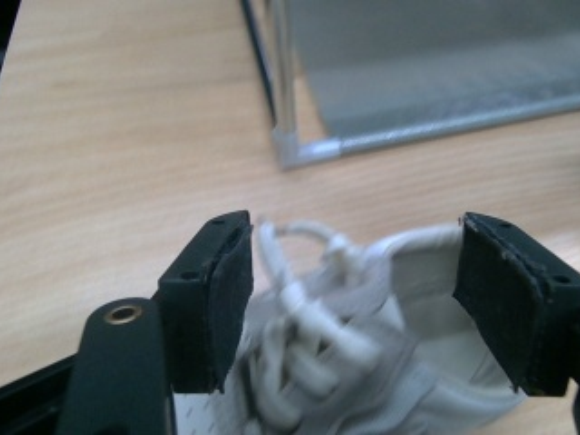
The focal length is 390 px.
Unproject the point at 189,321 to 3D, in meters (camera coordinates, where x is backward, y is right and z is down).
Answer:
(-0.072, -0.018, 0.019)

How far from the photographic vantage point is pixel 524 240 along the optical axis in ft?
0.273

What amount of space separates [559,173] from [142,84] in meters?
0.272

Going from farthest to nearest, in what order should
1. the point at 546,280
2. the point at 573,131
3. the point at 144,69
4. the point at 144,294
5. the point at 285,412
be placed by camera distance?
the point at 144,69 > the point at 573,131 > the point at 144,294 > the point at 285,412 > the point at 546,280

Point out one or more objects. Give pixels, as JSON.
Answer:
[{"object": "loose laces", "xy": [307, 314]}]

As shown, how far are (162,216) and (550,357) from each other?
0.615ft

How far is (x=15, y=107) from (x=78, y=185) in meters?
0.092

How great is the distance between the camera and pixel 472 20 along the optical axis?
0.299 meters

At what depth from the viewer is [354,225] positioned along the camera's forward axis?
20.5 centimetres

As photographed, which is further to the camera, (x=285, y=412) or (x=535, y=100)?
(x=535, y=100)

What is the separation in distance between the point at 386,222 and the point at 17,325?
182 millimetres

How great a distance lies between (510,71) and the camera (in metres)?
0.265

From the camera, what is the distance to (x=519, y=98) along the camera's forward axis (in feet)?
0.802

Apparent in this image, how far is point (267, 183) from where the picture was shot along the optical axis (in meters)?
0.223

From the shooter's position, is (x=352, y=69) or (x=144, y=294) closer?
(x=144, y=294)

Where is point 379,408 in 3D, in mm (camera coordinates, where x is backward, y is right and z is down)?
(-95, 22, 47)

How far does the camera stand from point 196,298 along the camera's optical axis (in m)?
0.071

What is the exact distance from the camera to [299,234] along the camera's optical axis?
20.4cm
